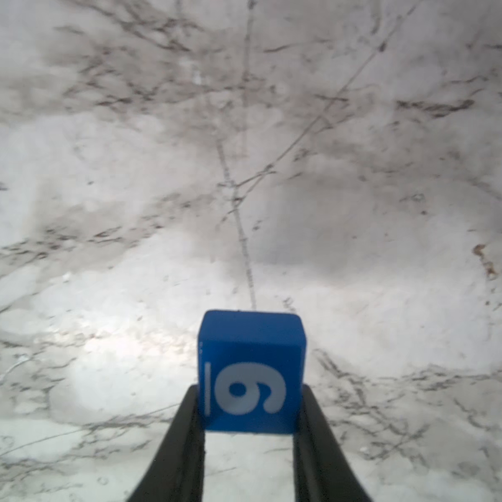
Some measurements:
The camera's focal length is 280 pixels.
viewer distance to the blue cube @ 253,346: 7.5 cm
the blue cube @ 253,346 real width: 2.9 cm
